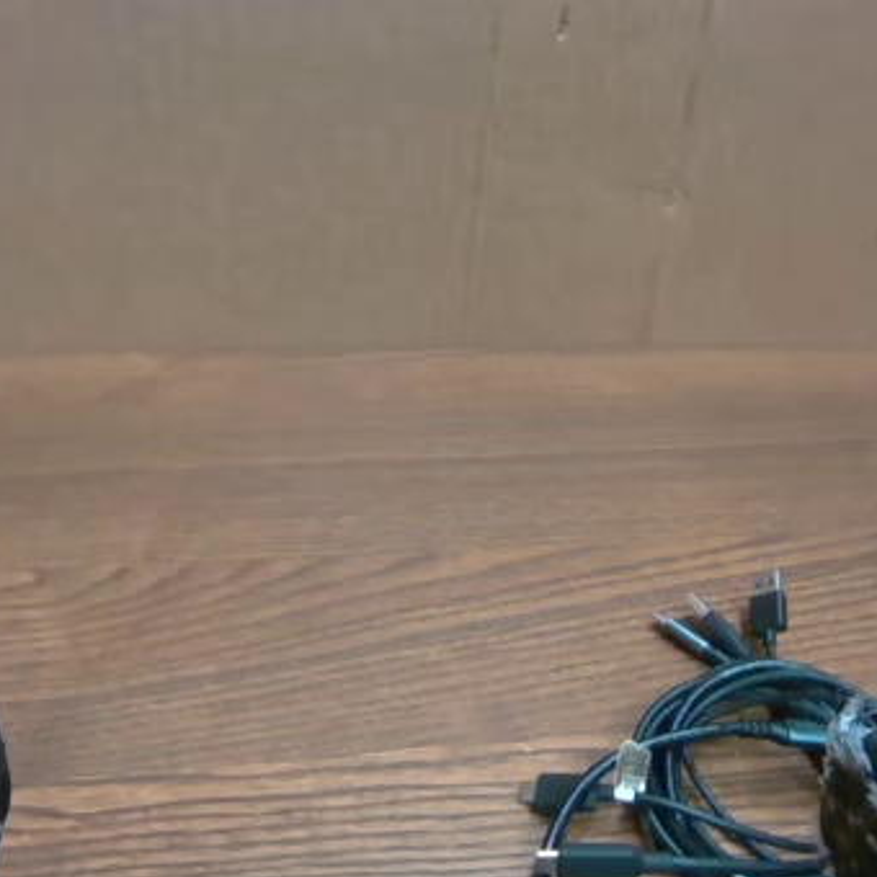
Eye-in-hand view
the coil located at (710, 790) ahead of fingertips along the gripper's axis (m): 0.140
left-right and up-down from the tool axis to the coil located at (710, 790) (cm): 9.8 right, 15.6 down
